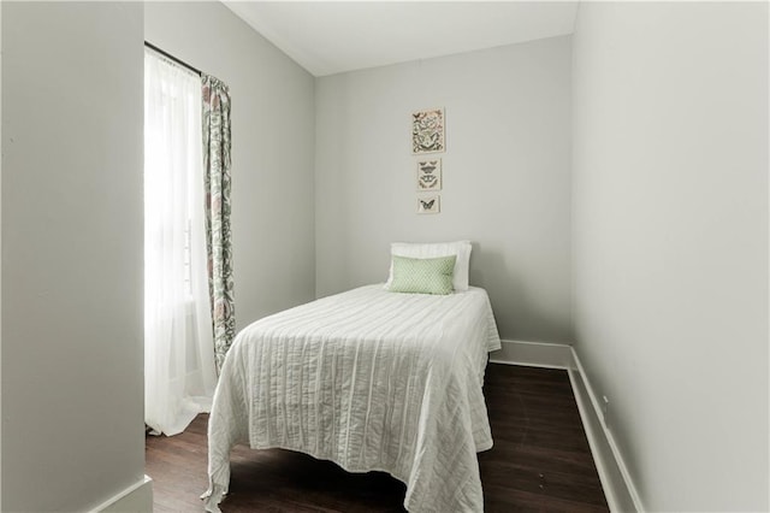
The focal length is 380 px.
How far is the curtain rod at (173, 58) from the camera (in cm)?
226.5
